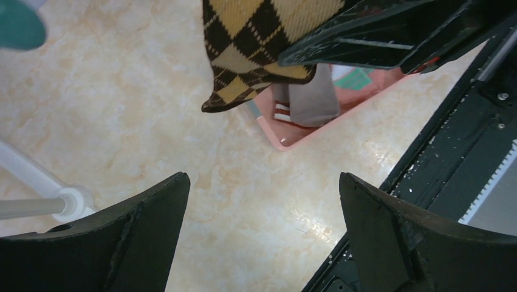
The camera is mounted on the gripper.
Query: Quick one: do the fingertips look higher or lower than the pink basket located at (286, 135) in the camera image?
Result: In the camera image, the fingertips appear lower than the pink basket located at (286, 135).
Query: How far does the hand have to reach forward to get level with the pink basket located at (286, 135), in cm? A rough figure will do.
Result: 23 cm more.
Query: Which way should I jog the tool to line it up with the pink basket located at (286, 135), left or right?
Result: Right.
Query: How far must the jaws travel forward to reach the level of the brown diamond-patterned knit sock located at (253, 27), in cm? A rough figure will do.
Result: About 7 cm along the axis.
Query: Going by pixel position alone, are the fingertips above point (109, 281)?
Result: Yes.
